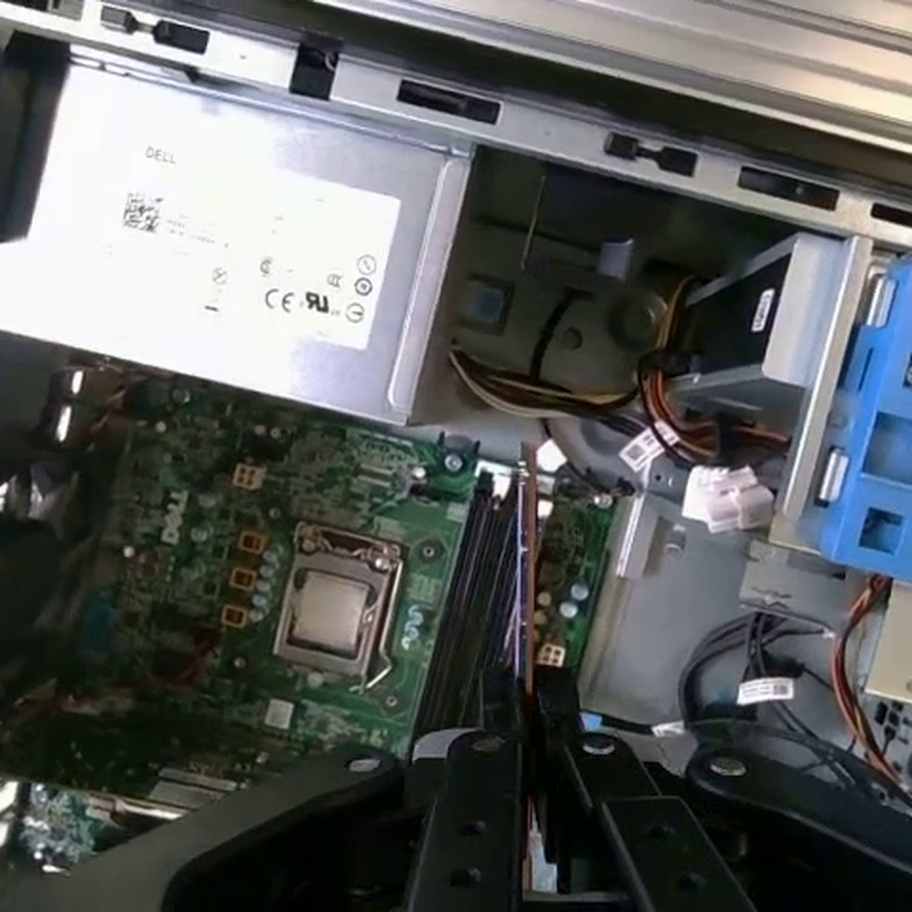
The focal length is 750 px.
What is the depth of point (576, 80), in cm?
19.0
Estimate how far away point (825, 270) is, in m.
0.205
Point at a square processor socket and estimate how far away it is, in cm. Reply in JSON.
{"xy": [341, 593], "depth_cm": 35.4}
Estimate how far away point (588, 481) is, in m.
0.352
